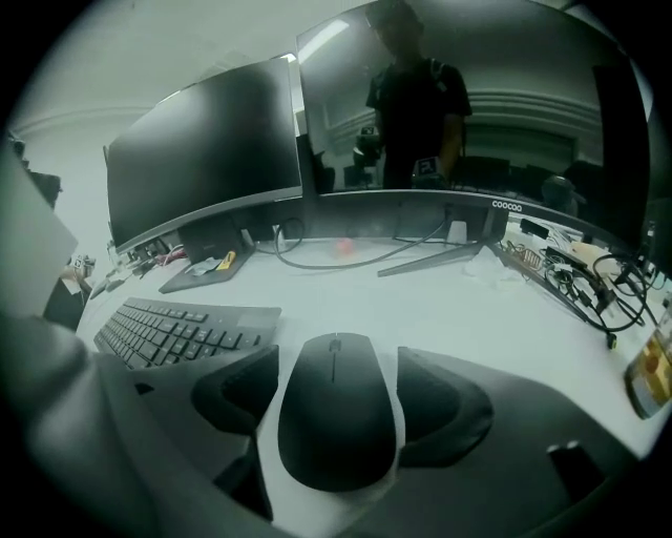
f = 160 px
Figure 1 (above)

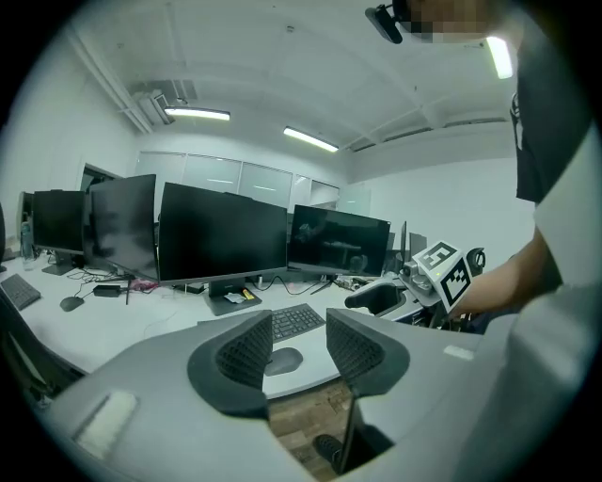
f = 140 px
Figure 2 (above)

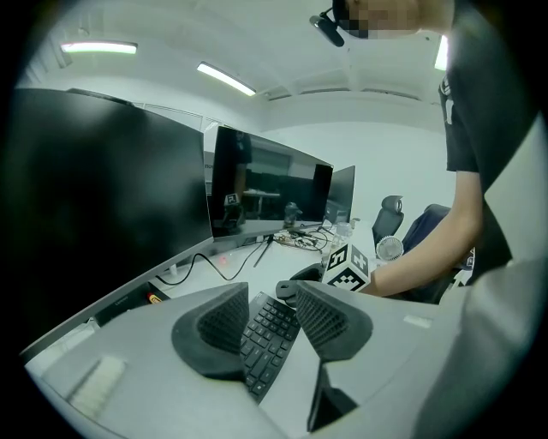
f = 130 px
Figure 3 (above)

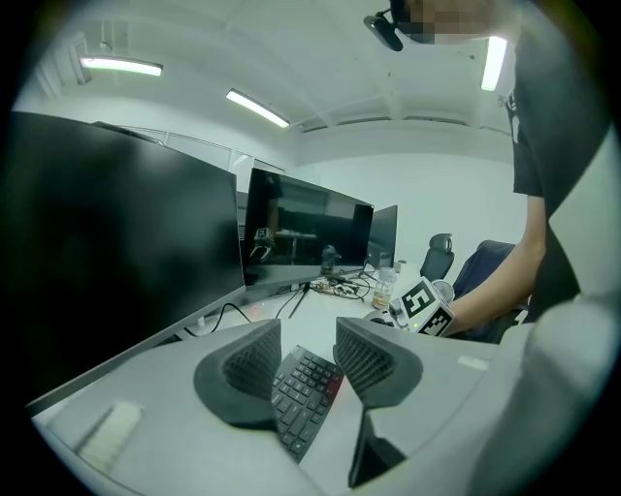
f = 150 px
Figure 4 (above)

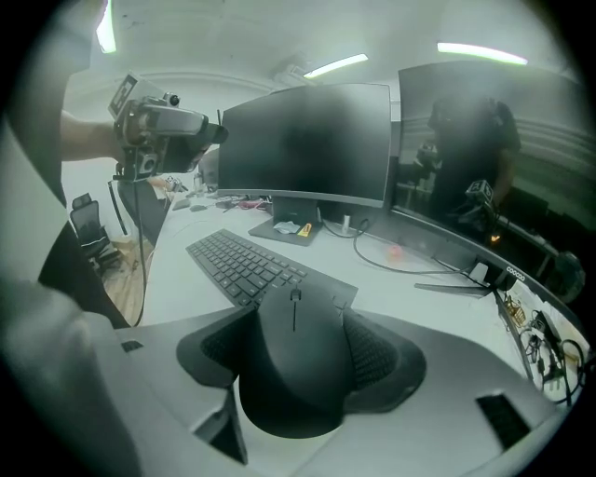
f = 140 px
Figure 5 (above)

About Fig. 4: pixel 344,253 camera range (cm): 66
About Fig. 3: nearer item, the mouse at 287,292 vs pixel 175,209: pixel 175,209
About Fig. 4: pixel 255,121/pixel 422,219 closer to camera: pixel 422,219
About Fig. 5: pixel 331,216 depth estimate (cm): 52
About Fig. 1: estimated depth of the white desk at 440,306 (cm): 16
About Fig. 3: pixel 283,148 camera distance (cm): 45
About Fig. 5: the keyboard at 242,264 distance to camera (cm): 27
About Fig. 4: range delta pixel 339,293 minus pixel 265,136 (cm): -206
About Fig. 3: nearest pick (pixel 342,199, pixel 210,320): pixel 210,320
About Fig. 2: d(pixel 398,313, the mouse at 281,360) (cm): 32
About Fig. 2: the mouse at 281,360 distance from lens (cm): 30
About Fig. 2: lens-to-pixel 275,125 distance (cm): 283
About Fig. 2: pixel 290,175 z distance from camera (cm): 323
